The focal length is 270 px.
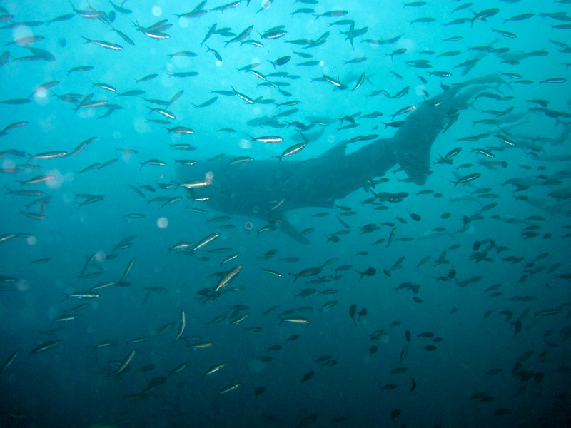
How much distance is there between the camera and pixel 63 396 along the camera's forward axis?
1470cm

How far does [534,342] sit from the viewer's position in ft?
74.5

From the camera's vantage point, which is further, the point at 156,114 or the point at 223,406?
the point at 156,114

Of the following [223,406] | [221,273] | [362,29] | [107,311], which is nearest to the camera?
[221,273]

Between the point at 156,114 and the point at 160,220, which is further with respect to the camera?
the point at 156,114

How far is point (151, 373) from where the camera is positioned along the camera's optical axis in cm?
1513

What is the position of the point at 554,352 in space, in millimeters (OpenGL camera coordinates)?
(19880, -10270, -19750)

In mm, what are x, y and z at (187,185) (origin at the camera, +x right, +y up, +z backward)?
(-1891, 543, -5145)

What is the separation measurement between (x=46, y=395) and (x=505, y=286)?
136ft

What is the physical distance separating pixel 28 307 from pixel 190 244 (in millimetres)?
18953

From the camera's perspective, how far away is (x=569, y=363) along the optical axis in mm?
17500

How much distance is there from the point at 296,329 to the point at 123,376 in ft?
34.9

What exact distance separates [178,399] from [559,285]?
37.4 m

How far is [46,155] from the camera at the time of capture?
19.9ft

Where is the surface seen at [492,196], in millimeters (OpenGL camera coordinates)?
(6523, 550, -8398)

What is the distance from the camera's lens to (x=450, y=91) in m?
9.44

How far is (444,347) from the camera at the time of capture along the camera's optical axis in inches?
818

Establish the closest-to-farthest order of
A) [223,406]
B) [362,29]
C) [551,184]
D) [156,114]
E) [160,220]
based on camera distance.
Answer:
1. [551,184]
2. [362,29]
3. [223,406]
4. [160,220]
5. [156,114]

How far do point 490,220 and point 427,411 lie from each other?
1248 inches

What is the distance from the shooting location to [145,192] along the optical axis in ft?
78.8

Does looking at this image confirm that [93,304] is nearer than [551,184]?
No

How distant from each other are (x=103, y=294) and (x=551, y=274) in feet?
140

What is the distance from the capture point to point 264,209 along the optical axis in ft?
42.5
